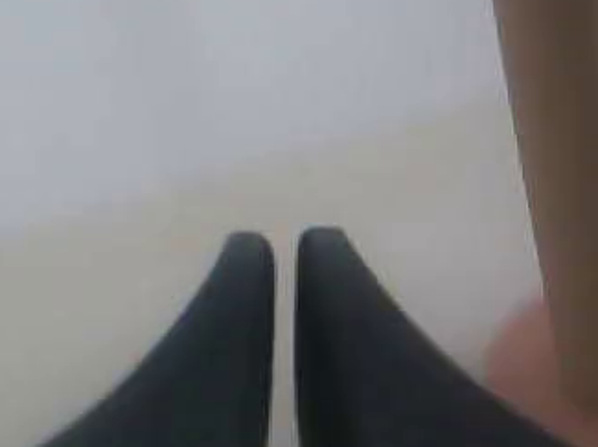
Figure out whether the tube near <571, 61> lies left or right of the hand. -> My answer: right.
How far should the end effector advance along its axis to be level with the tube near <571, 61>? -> Around 16.7 centimetres to go.
